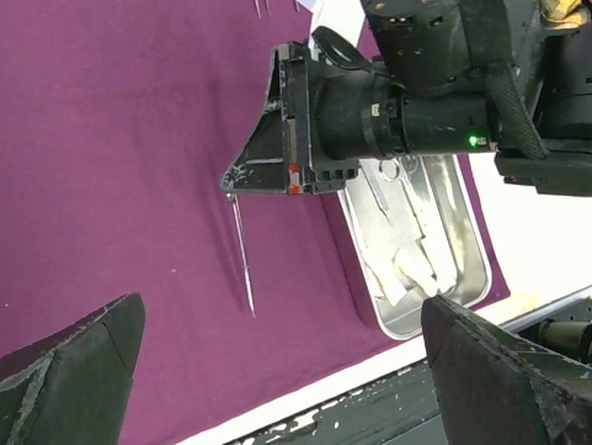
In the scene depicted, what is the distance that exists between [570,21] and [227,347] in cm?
61.1

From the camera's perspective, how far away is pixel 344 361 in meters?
0.489

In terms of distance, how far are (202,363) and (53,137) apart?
23.3 cm

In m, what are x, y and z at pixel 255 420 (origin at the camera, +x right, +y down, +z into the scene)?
(-0.039, 0.188, 0.445)

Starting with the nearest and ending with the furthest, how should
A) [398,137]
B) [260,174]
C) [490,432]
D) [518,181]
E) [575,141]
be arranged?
[490,432] < [575,141] < [518,181] < [398,137] < [260,174]

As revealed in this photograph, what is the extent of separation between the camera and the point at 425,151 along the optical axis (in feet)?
0.971

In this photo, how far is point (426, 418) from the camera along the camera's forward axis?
20.82 inches

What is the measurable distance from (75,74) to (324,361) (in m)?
0.353

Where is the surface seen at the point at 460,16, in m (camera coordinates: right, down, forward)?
(0.072, -0.090, 0.217)

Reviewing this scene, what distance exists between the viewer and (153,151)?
43.5 centimetres

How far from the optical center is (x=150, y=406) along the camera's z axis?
1.323ft

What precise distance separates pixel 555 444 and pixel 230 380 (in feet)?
1.283

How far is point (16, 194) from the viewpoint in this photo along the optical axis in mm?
381

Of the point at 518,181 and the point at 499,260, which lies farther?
the point at 499,260

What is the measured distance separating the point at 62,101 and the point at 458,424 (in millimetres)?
405

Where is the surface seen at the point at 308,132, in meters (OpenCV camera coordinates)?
(0.008, -0.057, 0.310)

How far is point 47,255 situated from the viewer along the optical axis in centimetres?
38.5

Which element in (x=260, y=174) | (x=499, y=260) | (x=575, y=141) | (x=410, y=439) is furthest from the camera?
(x=499, y=260)

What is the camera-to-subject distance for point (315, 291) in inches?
19.19

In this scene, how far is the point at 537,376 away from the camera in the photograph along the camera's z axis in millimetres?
83

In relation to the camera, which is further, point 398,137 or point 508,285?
point 508,285

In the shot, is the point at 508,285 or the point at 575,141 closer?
the point at 575,141

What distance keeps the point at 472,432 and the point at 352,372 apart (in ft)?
1.324
